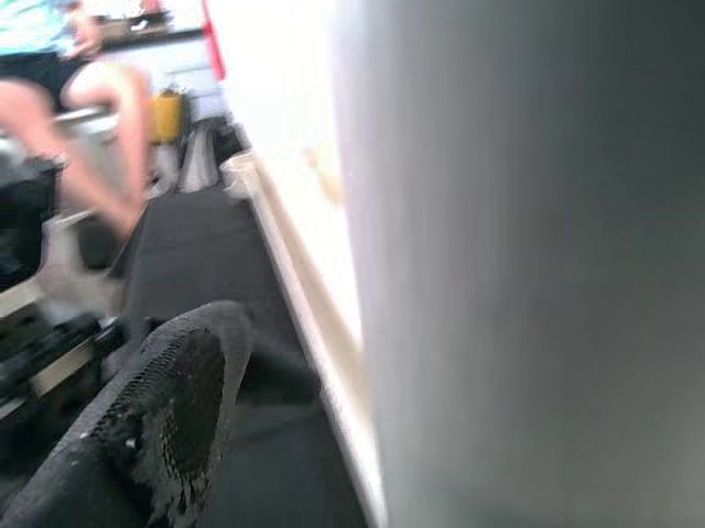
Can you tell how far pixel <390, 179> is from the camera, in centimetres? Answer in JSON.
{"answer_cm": 7.5}

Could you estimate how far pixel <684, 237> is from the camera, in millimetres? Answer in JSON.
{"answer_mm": 69}

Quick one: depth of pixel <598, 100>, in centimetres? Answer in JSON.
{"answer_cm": 6.9}

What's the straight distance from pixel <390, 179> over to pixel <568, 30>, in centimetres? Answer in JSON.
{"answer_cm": 3.5}

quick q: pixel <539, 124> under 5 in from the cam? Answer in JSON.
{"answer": true}

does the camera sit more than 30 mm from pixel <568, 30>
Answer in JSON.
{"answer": true}

